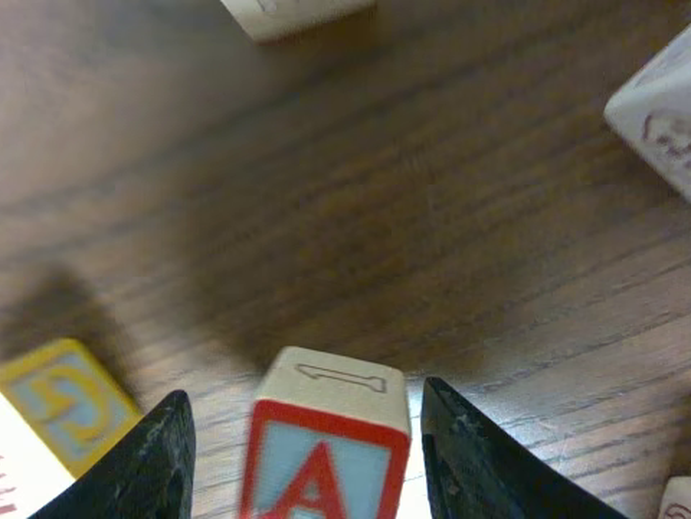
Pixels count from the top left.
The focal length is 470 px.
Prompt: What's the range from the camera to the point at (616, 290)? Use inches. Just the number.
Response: 4.2

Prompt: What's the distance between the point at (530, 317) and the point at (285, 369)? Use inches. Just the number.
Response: 2.2

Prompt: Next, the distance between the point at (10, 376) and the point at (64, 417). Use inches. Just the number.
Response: 0.6

